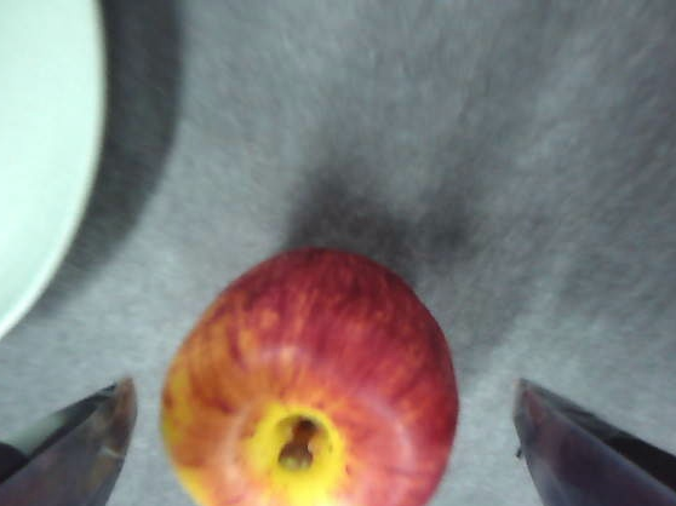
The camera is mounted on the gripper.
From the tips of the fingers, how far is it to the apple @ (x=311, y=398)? 2 cm
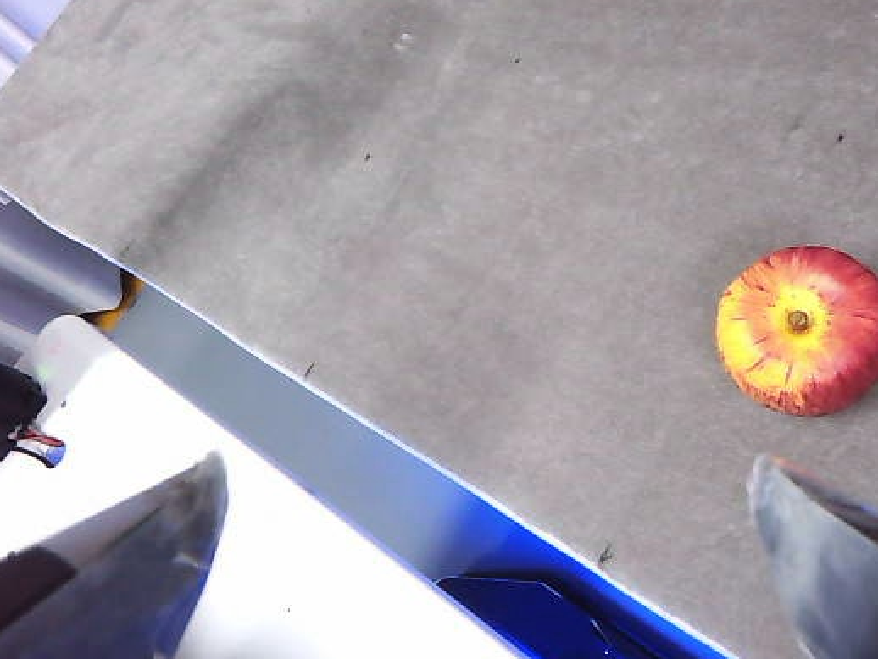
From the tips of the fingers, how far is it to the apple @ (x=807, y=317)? 22 cm
